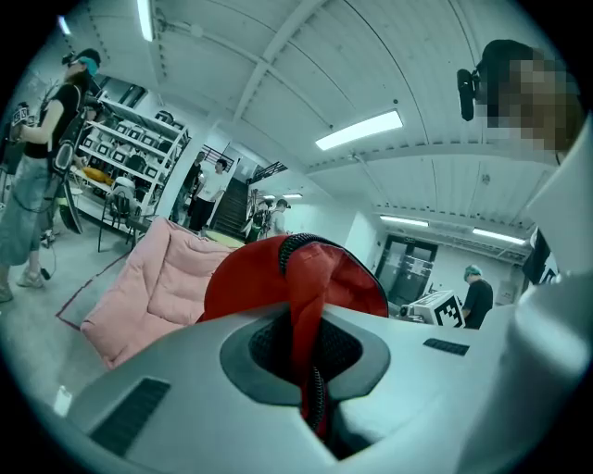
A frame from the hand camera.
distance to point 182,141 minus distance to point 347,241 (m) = -1.80
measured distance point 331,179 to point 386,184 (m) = 1.42
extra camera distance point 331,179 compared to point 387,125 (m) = 2.41
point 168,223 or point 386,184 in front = point 168,223
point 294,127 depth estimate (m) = 2.25
